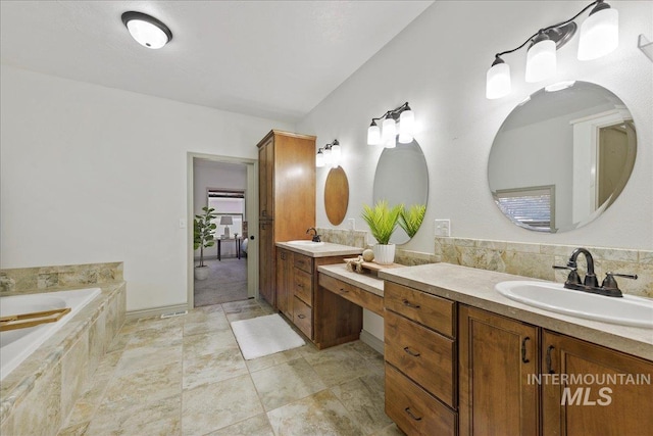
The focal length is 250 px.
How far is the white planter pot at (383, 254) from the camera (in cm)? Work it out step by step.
Endpoints: (373, 252), (395, 252)
True span: about 17.3 cm
Apparent span = 395 - 373 = 22 px
Distance from the camera = focal length * true span / apparent span = 250 * 17.3 / 22 = 196.6 cm
